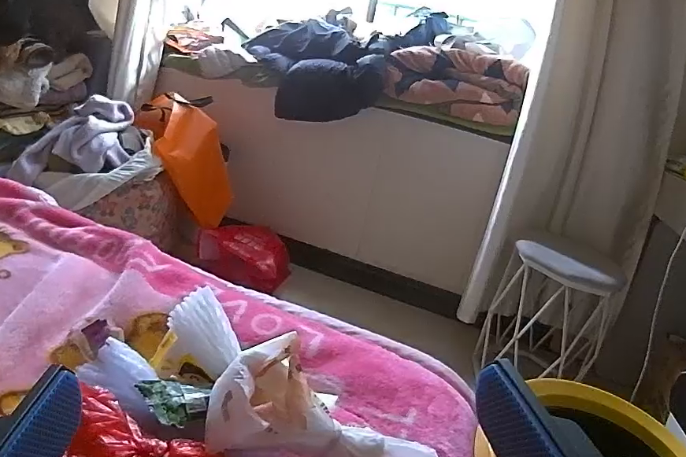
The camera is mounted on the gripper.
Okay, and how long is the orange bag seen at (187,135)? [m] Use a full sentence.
Tip to tip, the orange bag seen at (187,135) measures about 0.47m.
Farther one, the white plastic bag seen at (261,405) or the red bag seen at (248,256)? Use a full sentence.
In this photo, of the white plastic bag seen at (261,405) and the red bag seen at (248,256), the more distant one is the red bag.
